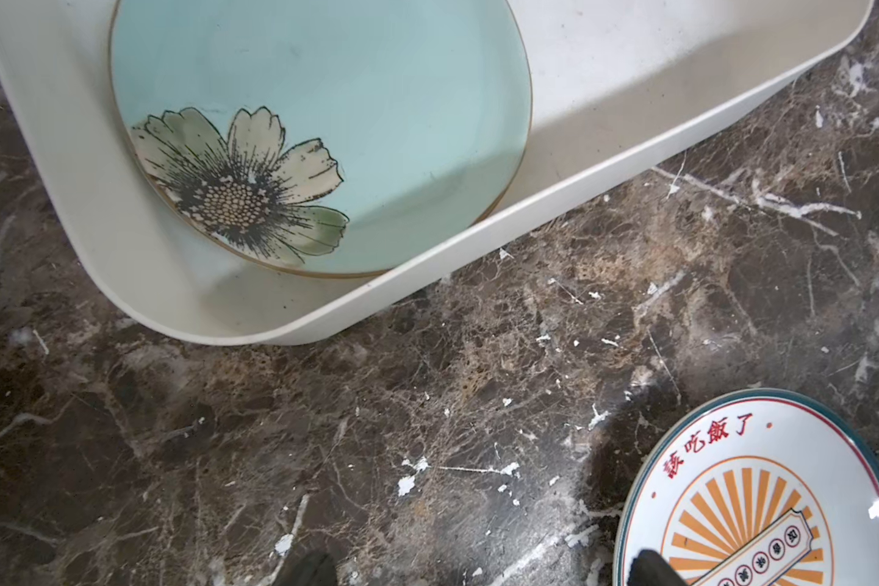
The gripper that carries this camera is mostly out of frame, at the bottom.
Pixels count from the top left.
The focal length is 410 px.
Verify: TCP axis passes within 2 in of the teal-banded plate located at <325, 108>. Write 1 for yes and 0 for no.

0

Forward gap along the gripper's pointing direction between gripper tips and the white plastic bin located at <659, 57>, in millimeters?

245

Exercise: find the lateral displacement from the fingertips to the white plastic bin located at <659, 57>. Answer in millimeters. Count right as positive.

117

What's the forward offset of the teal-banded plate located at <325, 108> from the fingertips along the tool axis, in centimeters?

17.5

